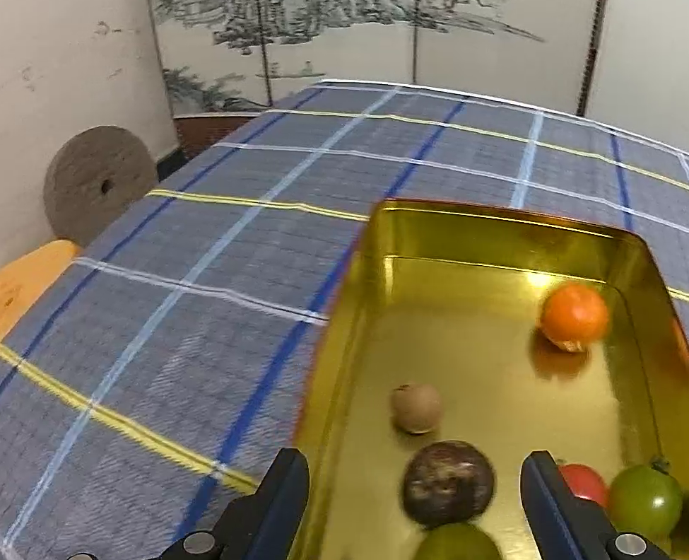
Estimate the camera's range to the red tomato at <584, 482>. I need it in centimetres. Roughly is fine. I'd say 14 centimetres.
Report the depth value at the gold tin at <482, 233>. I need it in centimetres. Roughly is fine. Somewhere near 27 centimetres.
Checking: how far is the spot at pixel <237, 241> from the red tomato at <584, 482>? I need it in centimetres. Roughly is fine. The distance is about 29 centimetres.
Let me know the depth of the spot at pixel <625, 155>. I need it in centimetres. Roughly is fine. It's roughly 43 centimetres from the lens.
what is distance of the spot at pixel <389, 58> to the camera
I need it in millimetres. It's about 1107 millimetres away.
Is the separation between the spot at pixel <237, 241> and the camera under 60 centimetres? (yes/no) yes
